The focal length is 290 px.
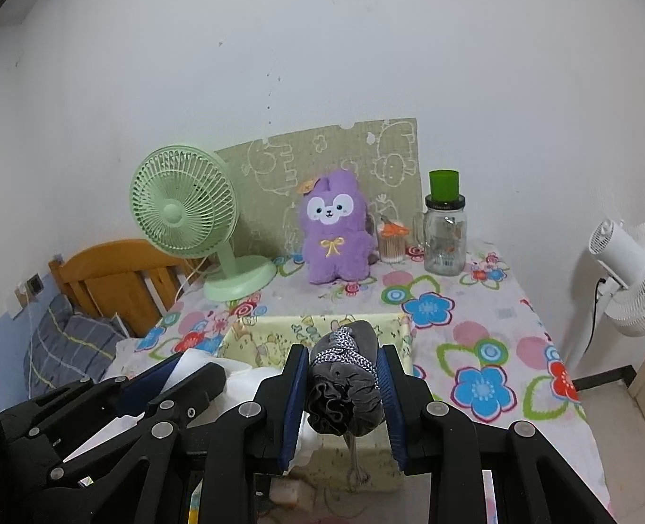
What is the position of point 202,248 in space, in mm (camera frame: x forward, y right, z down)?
(497, -218, -27)

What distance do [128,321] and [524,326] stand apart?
1.206m

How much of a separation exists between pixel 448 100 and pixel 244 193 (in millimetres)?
492

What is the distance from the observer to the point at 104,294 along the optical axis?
2.923ft

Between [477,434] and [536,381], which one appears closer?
[477,434]

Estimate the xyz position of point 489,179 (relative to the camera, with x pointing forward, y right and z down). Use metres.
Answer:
(0.533, 0.352, -0.184)

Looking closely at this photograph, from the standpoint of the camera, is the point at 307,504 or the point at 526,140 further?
the point at 526,140

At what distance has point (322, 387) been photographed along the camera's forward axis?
113 millimetres

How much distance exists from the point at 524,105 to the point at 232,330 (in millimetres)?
673

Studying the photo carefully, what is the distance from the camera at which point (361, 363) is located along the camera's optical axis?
11.5 centimetres

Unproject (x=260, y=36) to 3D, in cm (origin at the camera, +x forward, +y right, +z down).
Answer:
(47.4, -14.0, -48.1)

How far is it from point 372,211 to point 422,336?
0.325 meters

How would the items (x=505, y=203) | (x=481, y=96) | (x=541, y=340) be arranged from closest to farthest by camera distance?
(x=541, y=340)
(x=481, y=96)
(x=505, y=203)

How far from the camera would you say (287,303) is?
20.43 inches

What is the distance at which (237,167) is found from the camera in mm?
629

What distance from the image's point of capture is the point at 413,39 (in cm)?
43.1

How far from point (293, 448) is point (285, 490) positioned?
168 millimetres

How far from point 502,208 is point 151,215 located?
711 mm

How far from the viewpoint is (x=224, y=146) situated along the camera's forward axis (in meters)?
0.609

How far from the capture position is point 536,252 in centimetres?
57.5

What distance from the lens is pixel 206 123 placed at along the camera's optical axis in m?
0.588

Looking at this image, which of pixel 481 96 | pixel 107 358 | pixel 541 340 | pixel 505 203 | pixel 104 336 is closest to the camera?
pixel 541 340

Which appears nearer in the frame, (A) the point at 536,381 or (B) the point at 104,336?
(A) the point at 536,381
